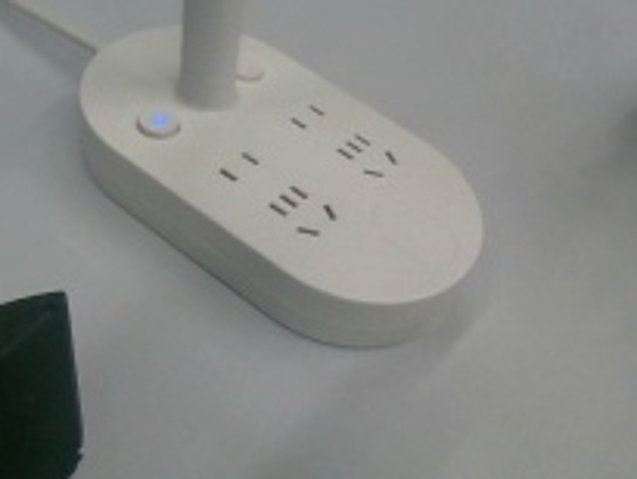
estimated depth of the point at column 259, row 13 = 15.2 inches
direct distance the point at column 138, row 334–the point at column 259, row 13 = 8.6 inches
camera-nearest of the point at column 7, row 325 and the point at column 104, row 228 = the point at column 7, row 325
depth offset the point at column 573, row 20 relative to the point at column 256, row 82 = 6.2 inches
